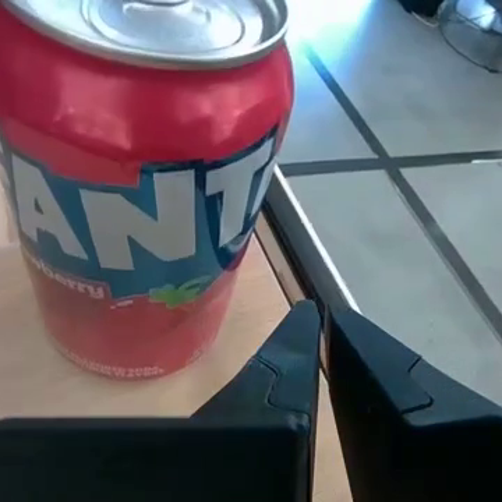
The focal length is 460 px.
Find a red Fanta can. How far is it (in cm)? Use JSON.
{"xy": [133, 89], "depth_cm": 7.7}
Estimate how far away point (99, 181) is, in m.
0.085
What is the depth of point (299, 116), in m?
2.013
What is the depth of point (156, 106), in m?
0.079
